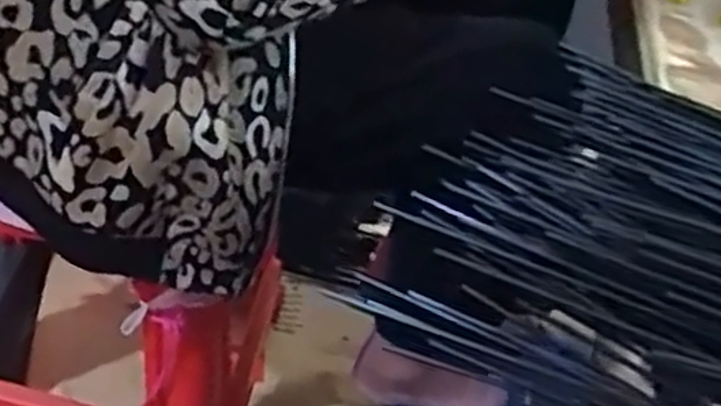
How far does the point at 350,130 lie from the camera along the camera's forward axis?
74.5 centimetres

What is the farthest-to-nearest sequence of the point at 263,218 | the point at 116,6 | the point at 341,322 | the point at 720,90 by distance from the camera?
the point at 341,322 → the point at 263,218 → the point at 116,6 → the point at 720,90

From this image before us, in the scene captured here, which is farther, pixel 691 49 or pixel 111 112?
pixel 111 112

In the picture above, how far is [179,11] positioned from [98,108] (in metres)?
0.105

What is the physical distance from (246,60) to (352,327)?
617mm

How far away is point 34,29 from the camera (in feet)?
2.005

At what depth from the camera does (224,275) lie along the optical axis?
2.418 feet

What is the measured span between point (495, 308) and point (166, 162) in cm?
30.9

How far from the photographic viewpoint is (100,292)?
1.182 meters

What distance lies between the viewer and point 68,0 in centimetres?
60.4

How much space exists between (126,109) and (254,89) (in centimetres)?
9.4

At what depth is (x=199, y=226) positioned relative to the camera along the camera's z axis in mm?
698

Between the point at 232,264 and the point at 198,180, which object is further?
the point at 232,264

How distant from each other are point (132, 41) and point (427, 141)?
244mm

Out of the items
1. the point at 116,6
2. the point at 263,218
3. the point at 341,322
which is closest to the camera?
the point at 116,6

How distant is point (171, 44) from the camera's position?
0.625 metres

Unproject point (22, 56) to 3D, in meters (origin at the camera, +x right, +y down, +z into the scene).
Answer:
(-0.238, -0.103, 0.626)

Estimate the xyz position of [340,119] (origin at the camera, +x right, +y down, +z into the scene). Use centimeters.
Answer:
(-1.7, -6.9, 74.7)

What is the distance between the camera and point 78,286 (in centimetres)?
118.3

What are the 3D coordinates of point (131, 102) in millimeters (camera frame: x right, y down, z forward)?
(-161, -70, 630)

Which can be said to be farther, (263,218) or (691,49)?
(263,218)

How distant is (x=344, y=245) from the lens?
124.4 cm

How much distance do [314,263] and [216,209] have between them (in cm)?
61.5
